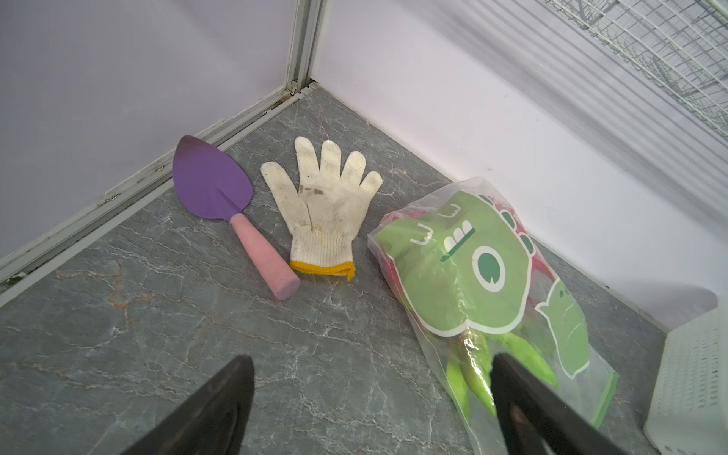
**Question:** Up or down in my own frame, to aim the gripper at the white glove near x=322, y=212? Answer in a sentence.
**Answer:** In the gripper's frame, the vertical direction toward the white glove near x=322, y=212 is down.

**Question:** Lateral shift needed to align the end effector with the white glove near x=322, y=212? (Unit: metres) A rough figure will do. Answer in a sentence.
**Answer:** The sideways correction needed to align the end effector with the white glove near x=322, y=212 is 0.06 m to the left.

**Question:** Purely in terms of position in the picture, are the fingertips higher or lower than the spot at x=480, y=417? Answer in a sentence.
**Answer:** The fingertips are higher in the picture.

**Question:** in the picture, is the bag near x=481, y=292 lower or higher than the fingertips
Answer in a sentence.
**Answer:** In the picture, the bag near x=481, y=292 appears higher than the fingertips.

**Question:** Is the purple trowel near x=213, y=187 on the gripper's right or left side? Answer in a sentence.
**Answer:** Relative to the end effector, the purple trowel near x=213, y=187 falls on the left.

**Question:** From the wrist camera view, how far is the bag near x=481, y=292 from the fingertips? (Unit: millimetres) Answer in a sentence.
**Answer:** Right now, the bag near x=481, y=292 is 193 mm from the gripper tips.

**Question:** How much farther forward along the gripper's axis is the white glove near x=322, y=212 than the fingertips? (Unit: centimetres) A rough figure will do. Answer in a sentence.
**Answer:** The gripper's remaining advance to be level with the white glove near x=322, y=212 is 24 cm.

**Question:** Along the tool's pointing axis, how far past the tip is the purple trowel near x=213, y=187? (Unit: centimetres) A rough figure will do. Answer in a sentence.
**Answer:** Along the tool axis, the purple trowel near x=213, y=187 sits beyond the tool tip by 21 cm.

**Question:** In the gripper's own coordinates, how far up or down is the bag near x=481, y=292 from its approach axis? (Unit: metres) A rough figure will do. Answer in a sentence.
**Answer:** The gripper's vertical error to the bag near x=481, y=292, expressed in its own frame, is 0.08 m down.

